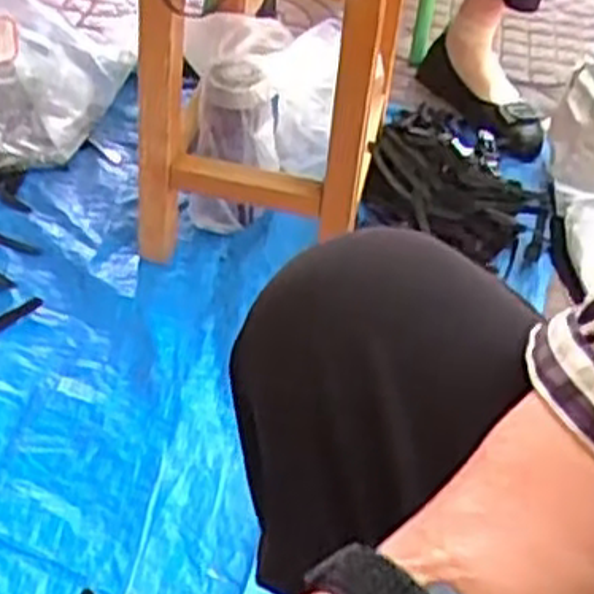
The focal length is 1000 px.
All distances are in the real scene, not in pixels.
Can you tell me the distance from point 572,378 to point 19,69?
0.956 meters

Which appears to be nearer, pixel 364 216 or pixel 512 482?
pixel 512 482

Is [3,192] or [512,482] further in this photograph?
[3,192]

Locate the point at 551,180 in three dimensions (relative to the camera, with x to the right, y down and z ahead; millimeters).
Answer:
(289, -133, 1154)

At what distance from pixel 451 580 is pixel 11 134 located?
935 millimetres

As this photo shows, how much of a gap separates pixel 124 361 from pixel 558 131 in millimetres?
585

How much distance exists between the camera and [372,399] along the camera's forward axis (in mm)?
395

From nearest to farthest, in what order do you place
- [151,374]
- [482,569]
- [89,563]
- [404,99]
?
[482,569]
[89,563]
[151,374]
[404,99]

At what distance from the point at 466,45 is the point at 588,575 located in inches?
38.64

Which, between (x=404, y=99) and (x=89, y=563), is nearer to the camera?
(x=89, y=563)

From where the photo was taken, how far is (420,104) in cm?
124.8

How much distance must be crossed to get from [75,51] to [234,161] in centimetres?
32.6

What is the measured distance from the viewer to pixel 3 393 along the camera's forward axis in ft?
2.965

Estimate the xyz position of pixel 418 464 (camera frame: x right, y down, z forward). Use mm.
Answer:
(48, 66, 403)

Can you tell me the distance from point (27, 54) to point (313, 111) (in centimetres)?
36.5

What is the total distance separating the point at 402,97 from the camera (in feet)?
4.136

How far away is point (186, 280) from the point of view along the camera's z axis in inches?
40.61

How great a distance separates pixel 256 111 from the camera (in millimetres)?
984

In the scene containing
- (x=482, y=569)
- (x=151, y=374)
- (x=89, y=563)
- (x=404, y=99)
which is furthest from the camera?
(x=404, y=99)

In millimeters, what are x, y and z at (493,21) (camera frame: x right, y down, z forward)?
(237, -335, 1221)

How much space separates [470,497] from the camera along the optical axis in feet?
1.060

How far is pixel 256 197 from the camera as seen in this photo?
3.149 ft

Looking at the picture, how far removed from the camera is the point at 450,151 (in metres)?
1.144
